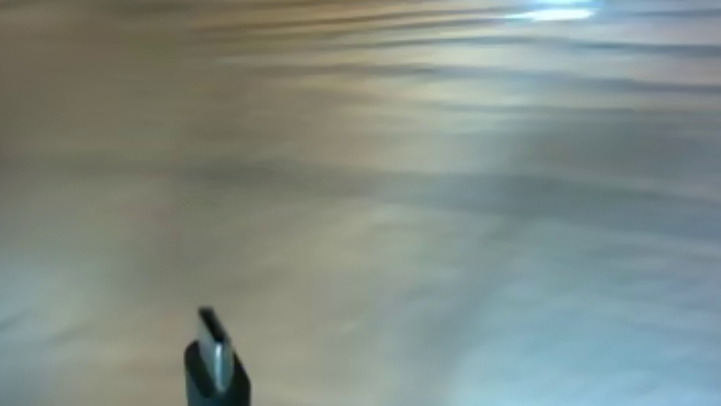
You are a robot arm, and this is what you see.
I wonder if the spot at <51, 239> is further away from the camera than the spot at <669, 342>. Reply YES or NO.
YES
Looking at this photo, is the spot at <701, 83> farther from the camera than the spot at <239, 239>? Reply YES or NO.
NO
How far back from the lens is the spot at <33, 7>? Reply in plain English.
The depth of the spot at <33, 7> is 0.257 m.
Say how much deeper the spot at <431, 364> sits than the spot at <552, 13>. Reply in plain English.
The spot at <431, 364> is farther from the camera than the spot at <552, 13> by 0.045 m.
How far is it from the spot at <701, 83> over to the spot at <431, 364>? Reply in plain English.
The real-world distance between the spot at <701, 83> and the spot at <431, 364> is approximately 0.117 m.
